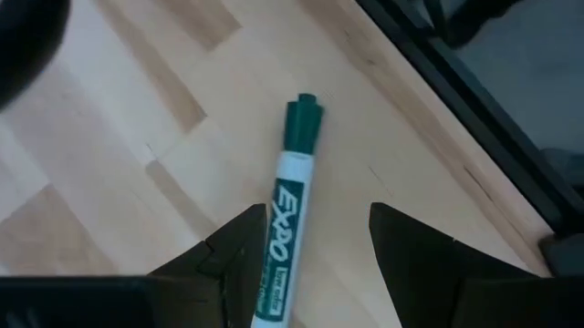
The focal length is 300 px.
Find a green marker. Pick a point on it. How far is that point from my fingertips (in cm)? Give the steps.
Where the fingertips would meet: pixel (321, 218), depth ≈ 11.0 cm
Green marker: pixel (305, 110), depth ≈ 14.4 cm
Forward = object depth - fingertip depth = 14.4 - 11.0 = 3.4 cm
Right of the fingertips ≈ -0.5 cm
Down from the fingertips ≈ -4.6 cm
Straight-line distance = √(forward² + right² + down²) = √(3.4² + (-0.5)² + (-4.6)²) = 5.7 cm
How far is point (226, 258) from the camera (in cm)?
6.5
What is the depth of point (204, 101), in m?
0.158
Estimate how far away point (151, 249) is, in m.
0.155
